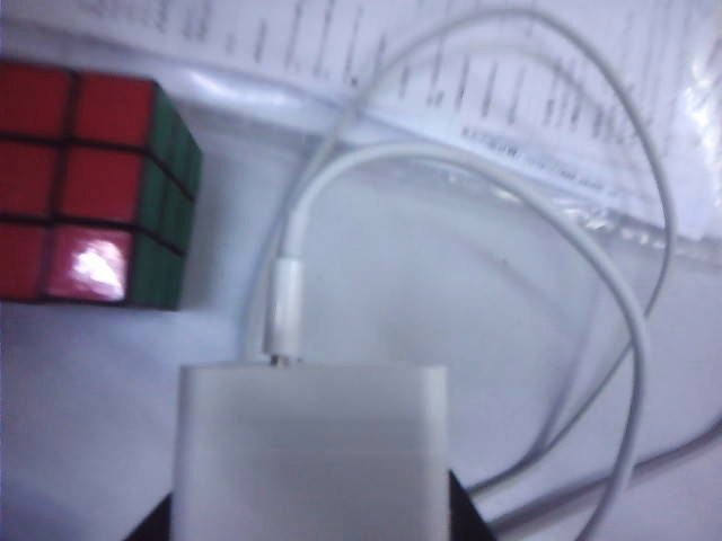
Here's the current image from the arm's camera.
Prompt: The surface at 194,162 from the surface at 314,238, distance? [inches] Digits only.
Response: 2

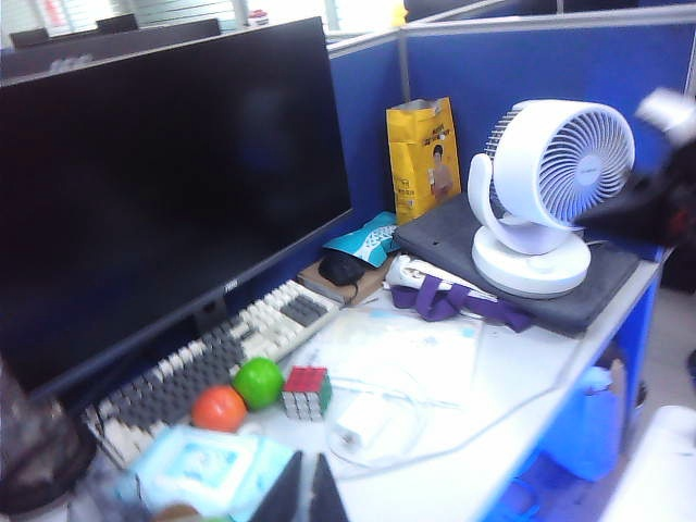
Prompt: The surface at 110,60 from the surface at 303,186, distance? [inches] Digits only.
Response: 14

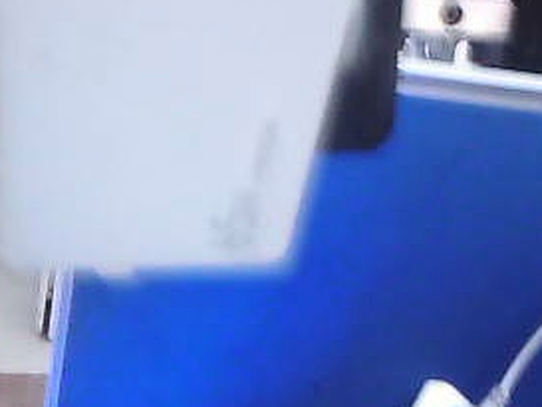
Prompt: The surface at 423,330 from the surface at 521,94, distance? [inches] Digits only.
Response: 8

